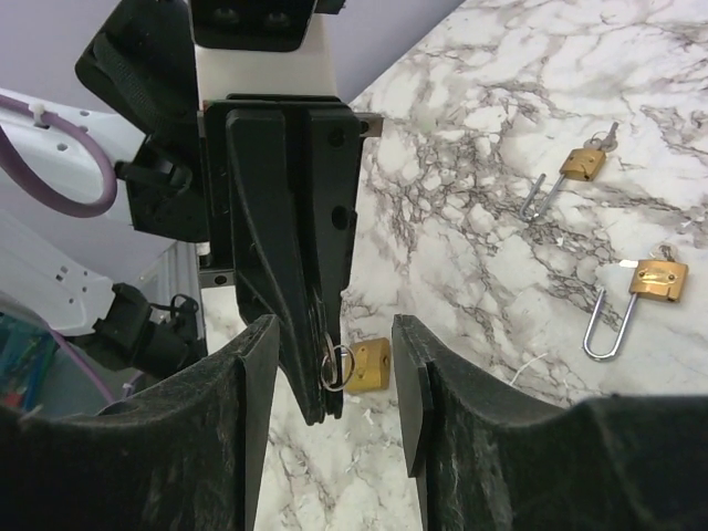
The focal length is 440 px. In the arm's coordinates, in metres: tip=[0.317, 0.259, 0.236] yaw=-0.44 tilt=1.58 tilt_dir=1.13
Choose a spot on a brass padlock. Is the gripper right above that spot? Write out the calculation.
Brass padlock: pixel (372, 354)
Where the gripper would land: (519, 471)
Error right in the picture ≈ -0.102 m
Error up in the picture ≈ 0.113 m
Picture right, in the arm's axes = (cos(yaw), sin(yaw)) = (cos(-0.44), sin(-0.44)) = (0.905, -0.426)
Picture up, in the arm's axes = (-sin(yaw), cos(yaw)) = (0.426, 0.905)
Move = error right * picture right + error up * picture up = -0.102 * (0.905, -0.426) + 0.113 * (0.426, 0.905) = (-0.044, 0.146) m
Goal = tip + move = (0.317, 0.259) + (-0.044, 0.146) = (0.273, 0.405) m
Length of the move = sqrt((-0.044)^2 + 0.146^2) = 0.152 m
Lined up (within 0.02 m)? 0.152 >= 0.02, so no
